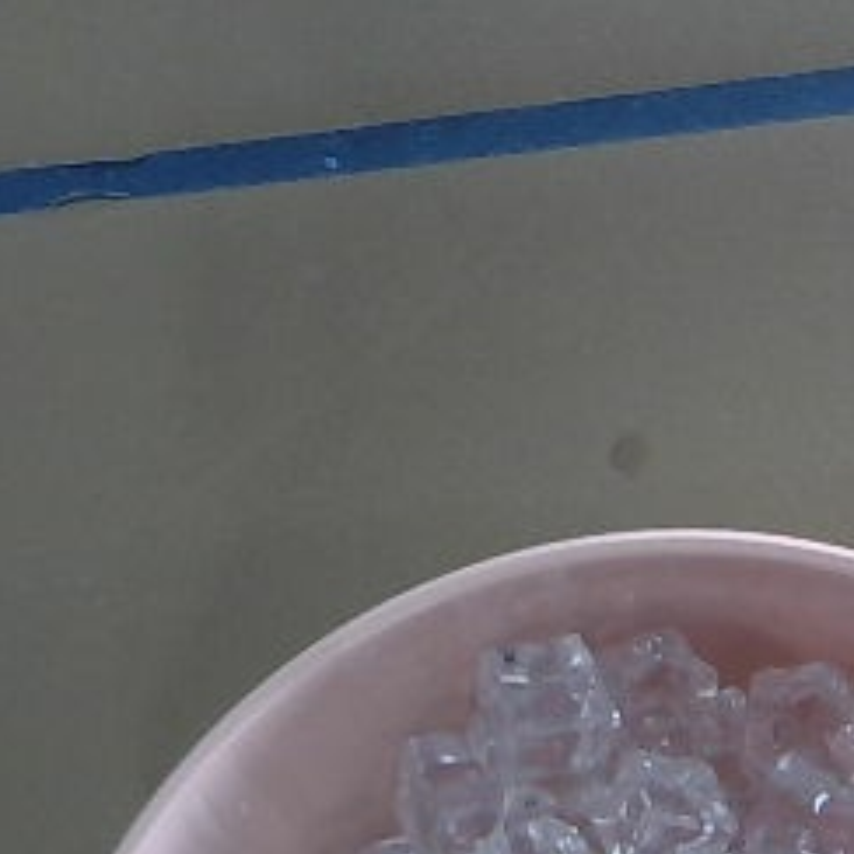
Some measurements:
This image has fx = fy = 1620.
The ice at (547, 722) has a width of 25 mm.
